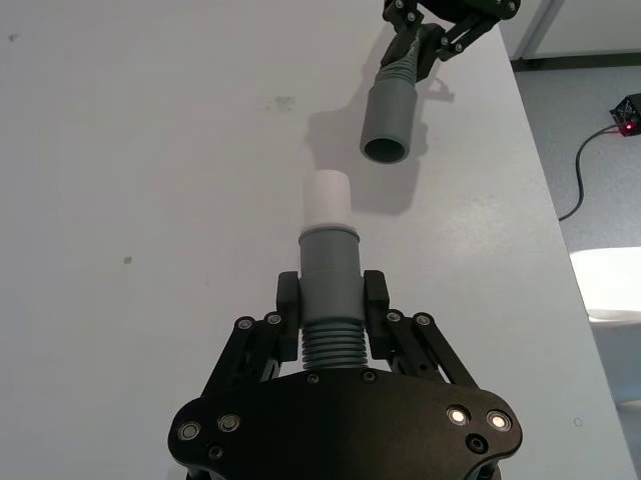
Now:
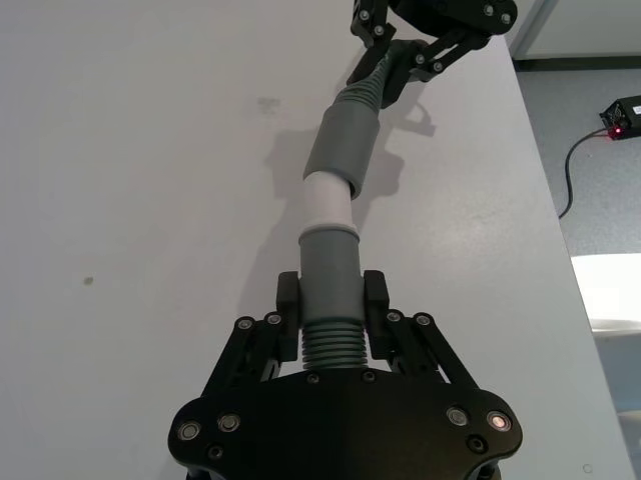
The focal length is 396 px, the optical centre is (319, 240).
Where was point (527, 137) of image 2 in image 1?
[523, 127]
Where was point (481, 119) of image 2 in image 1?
[480, 111]
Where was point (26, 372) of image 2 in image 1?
[78, 337]
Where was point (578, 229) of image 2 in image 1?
[589, 225]
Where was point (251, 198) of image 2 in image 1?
[271, 185]
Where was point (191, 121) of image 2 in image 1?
[216, 118]
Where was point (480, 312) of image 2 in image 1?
[479, 284]
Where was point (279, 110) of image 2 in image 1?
[295, 107]
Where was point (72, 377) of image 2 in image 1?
[117, 341]
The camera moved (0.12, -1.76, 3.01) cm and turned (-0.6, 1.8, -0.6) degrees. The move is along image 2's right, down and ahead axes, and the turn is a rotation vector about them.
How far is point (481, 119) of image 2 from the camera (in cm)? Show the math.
Same point in image 1: (480, 111)
Lens distortion: small
Without the rotation = (480, 111) rotated by (0.6, -1.8, 0.6) degrees = (468, 110)
Shift in x = 468 − 481 = -13 px
Pixels from centre = 468 − 319 = 149 px
Depth = (focal length × move right − pixels from centre × move ahead) / shift = (396 × 0.12 − 149 × 3.01) / (-13) = (47.52 − 448.49) / (-13) = -400.97 / (-13) = 30.8 cm
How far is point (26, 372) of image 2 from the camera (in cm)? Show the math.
Same point in image 1: (78, 337)
Lens distortion: small
Without the rotation = (78, 337) rotated by (0.6, -1.8, 0.6) degrees = (60, 332)
Shift in y = 332 − 372 = -40 px
Pixels from centre = 332 − 240 = 92 px
Depth = (focal length × move down − pixels from centre × move ahead) / shift = (396 × (-1.76) − 92 × 3.01) / (-40) = (-696.96 − 276.92) / (-40) = -973.88 / (-40) = 24.3 cm
